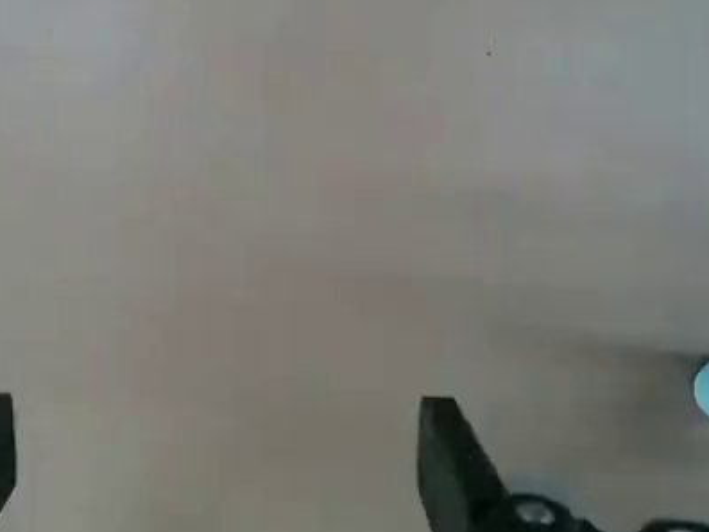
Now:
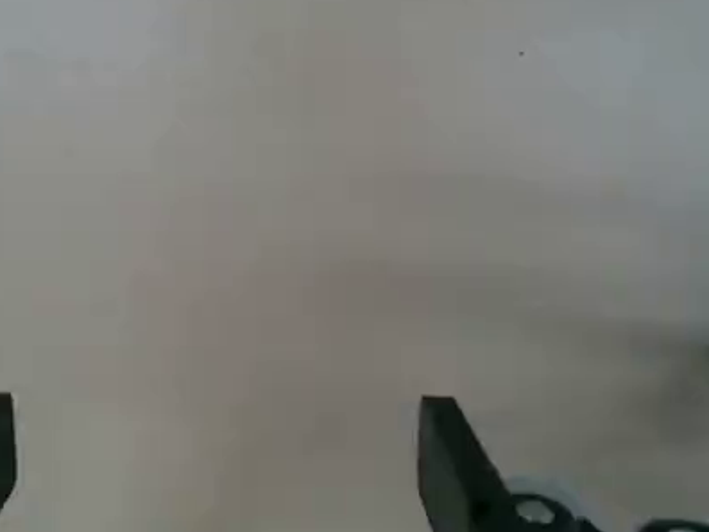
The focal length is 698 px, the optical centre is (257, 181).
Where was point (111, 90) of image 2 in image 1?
[77, 86]
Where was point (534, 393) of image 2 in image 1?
[503, 398]
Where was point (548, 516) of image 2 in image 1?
on the gripper
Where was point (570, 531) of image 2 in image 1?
on the gripper
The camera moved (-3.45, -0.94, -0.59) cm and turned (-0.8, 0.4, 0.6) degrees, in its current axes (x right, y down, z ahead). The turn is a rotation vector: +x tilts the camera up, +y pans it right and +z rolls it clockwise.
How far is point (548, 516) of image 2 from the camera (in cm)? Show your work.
Same point in image 1: it moves with the camera, so can't triangulate
Depth ≈ 9.4 cm
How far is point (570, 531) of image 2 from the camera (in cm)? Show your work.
Same point in image 1: it moves with the camera, so can't triangulate
Depth ≈ 9.2 cm
